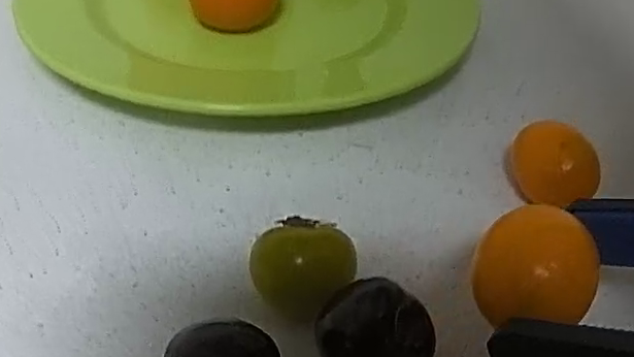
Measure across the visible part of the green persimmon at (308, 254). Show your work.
True size ≈ 2.9 cm
Endpoints: (262, 299), (338, 226)
Size in the image = √((338 - 262)² + (299 - 226)²) = 105 px
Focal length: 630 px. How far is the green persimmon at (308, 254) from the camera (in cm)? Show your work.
Distance from the camera = focal length · true size / size in the image = 630 · 2.9 / 105 = 17.4 cm
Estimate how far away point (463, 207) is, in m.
0.22
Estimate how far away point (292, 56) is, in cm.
26.1
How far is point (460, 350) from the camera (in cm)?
18.0
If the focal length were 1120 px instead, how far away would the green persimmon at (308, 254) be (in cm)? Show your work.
Distance from the camera = focal length · true size / size in the image = 1120 · 2.9 / 105 = 30.9 cm
